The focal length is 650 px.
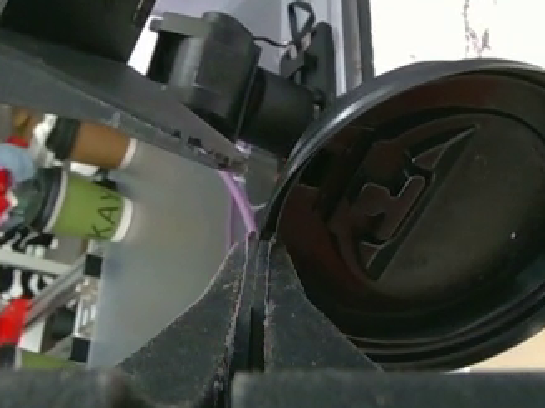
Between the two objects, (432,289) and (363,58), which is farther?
(363,58)

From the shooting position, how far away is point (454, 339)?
0.581ft

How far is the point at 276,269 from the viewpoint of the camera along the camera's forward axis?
0.122m

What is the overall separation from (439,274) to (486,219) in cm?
1.9

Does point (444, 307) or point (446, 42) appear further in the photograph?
point (446, 42)

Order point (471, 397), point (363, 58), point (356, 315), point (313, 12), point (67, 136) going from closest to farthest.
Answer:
point (471, 397), point (356, 315), point (363, 58), point (313, 12), point (67, 136)

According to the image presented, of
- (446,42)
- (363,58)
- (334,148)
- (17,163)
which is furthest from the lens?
(17,163)

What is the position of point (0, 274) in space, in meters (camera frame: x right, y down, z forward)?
(-0.866, 0.223, 2.112)

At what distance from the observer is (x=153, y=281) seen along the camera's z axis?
0.745 metres

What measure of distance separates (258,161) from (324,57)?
0.108 metres

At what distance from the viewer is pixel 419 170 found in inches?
6.20

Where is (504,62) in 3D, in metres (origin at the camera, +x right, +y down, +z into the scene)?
(0.050, -0.030, 0.137)

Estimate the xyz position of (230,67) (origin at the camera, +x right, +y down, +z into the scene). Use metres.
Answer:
(-0.031, -0.100, 0.473)

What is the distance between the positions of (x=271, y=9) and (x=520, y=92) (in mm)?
582

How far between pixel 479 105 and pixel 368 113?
1.06 inches

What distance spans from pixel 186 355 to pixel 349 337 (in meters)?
0.094

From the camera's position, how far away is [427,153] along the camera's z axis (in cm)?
15.5

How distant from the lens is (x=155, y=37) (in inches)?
18.83

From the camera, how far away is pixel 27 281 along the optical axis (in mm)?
2110

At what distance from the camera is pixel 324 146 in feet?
0.484

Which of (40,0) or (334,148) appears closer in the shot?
(334,148)

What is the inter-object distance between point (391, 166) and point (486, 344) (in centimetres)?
5.9

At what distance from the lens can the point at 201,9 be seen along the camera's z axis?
849 mm
